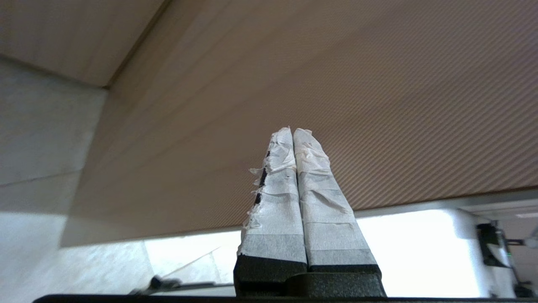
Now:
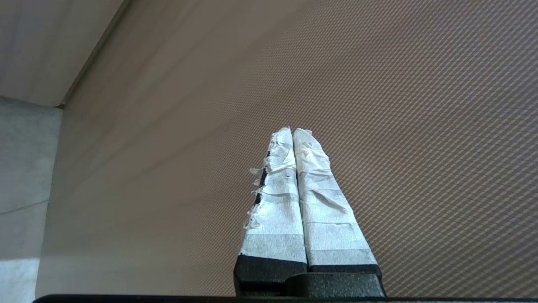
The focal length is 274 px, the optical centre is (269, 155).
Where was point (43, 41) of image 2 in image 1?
[101, 27]
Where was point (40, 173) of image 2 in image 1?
[85, 144]
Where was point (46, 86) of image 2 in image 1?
[98, 67]
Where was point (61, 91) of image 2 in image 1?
[109, 73]
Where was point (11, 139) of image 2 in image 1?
[65, 113]
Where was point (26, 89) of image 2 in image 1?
[81, 70]
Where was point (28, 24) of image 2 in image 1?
[92, 11]
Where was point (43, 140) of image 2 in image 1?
[90, 116]
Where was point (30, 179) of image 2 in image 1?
[78, 149]
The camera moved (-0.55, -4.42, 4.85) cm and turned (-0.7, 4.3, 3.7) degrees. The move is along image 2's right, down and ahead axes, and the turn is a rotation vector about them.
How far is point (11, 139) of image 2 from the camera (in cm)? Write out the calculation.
Match in image 1: (65, 113)
Lens distortion: small
With the camera's turn undone = (65, 113) rotated by (0.7, -4.3, -3.7) degrees = (28, 122)
Disparity in x = 28 − 11 = 17 px
Pixels from centre = 28 − 269 = -241 px
Depth = (focal length × move right − pixels from centre × move ahead) / disparity = (274 × (-0.55) − (-241) × 4.85) / 17 = (-150.7 − (-1168.85)) / 17 = 1018.15 / 17 = 59.9 cm
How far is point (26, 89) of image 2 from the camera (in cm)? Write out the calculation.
Match in image 1: (81, 70)
Lens distortion: small
With the camera's turn undone = (81, 70) rotated by (0.7, -4.3, -3.7) degrees = (43, 75)
Disparity in x = 43 − 26 = 17 px
Pixels from centre = 43 − 269 = -226 px
Depth = (focal length × move right − pixels from centre × move ahead) / disparity = (274 × (-0.55) − (-226) × 4.85) / 17 = (-150.7 − (-1096.1)) / 17 = 945.4 / 17 = 55.6 cm
